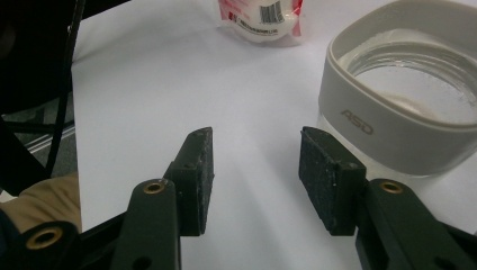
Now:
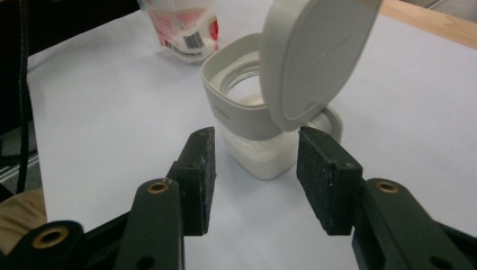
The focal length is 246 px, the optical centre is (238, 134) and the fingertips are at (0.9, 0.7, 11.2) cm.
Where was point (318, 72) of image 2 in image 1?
out of view
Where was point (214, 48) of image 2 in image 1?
[294, 26]
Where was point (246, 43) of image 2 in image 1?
[392, 14]
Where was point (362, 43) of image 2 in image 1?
out of view
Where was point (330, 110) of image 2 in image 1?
out of view
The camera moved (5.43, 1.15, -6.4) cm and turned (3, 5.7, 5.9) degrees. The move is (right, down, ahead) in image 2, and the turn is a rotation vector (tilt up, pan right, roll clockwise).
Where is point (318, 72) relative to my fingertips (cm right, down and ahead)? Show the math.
In image 1: out of view, so can't triangulate
Estimated depth ≈ 12.0 cm
Right of the camera = (x − centre x) × depth ÷ focal length = (318 − 238) × 12.0 ÷ 246 = 3.9 cm
Down from the camera = (y − centre y) × depth ÷ focal length = (72 − 134) × 12.0 ÷ 246 = -3.0 cm
Offset = (right, down, depth) − fingertips = (3.9, -3.0, 12.0) − (0.9, 0.7, 11.2) = (3.0, -3.7, 0.8) cm
Between the fingers? no
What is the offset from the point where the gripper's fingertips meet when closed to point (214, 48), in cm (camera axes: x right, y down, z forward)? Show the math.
In image 1: (294, 26)
Lens distortion: small
Without the rotation = (294, 26) rotated by (-3, -5.7, -5.9) degrees = (258, 39)
Parallax in x = 258 − 214 = 44 px
Pixels from centre = 258 − 238 = 20 px
Depth = (focal length × move right − pixels from centre × move ahead) ÷ parallax = (246 × 5.43 − 20 × (-6.4)) ÷ 44 = (1335.78 − (-128)) ÷ 44 = 1463.78 ÷ 44 = 33.3 cm
Right of the camera = (x − centre x) × depth ÷ focal length = (214 − 238) × 33.3 ÷ 246 = -3.2 cm
Down from the camera = (y − centre y) × depth ÷ focal length = (48 − 134) × 33.3 ÷ 246 = -11.6 cm
Offset = (right, down, depth) − fingertips = (-3.2, -11.6, 33.3) − (0.9, 0.7, 11.2) = (-4.1, -12.3, 22.1) cm
Between the fingers? no
